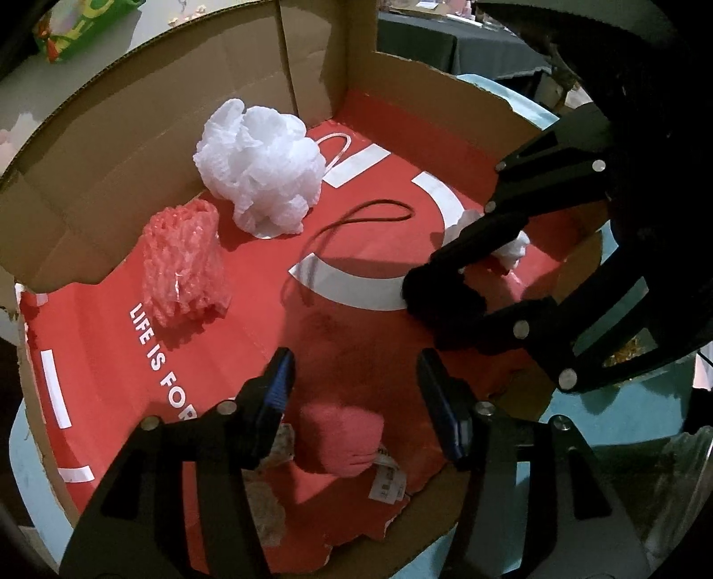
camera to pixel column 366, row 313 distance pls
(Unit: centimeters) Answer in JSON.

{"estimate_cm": 15.0}

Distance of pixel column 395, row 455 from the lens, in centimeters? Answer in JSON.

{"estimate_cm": 11.2}

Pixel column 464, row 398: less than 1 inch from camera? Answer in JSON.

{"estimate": false}

